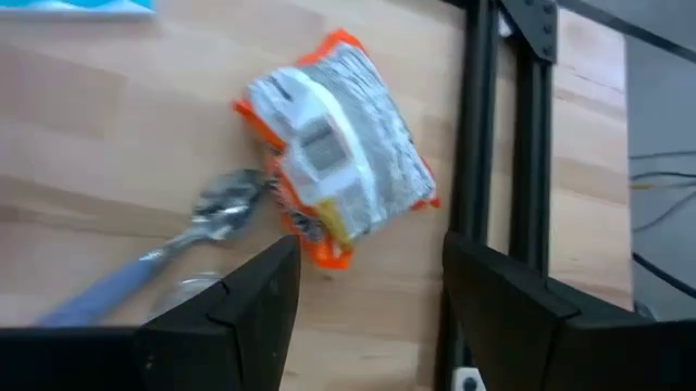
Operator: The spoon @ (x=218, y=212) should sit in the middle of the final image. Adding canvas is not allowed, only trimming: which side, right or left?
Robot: Right.
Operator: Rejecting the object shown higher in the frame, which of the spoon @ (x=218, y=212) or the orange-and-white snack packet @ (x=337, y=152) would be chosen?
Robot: The spoon.
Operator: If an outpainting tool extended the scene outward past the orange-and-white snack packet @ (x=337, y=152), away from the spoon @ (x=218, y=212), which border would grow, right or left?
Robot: Right.
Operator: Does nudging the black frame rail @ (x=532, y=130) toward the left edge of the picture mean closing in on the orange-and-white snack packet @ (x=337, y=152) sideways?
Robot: Yes.
